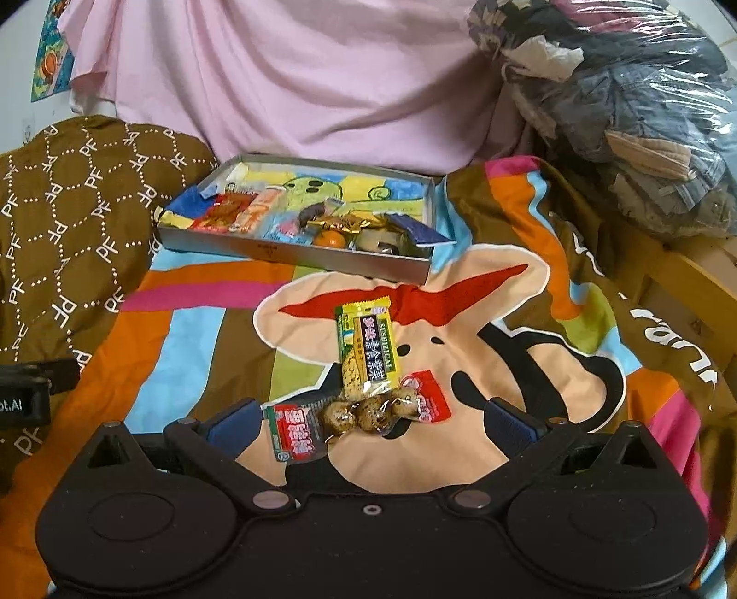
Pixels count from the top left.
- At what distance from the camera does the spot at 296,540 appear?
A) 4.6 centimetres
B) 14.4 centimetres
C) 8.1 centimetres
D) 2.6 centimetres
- A
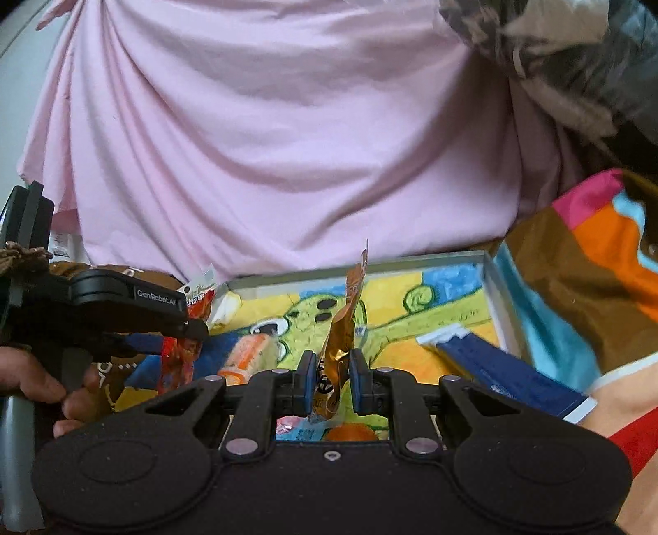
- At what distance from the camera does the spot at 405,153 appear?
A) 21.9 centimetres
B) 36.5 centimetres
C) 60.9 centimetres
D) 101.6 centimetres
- B
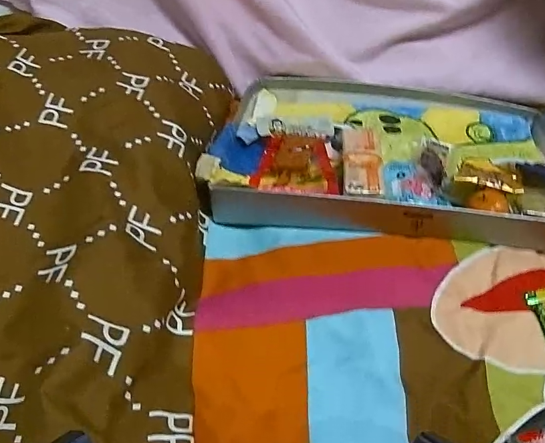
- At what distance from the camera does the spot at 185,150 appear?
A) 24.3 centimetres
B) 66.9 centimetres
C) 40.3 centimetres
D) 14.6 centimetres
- C
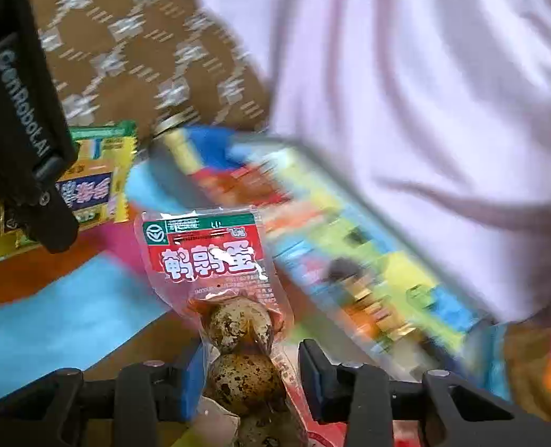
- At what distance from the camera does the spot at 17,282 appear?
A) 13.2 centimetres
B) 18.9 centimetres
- B
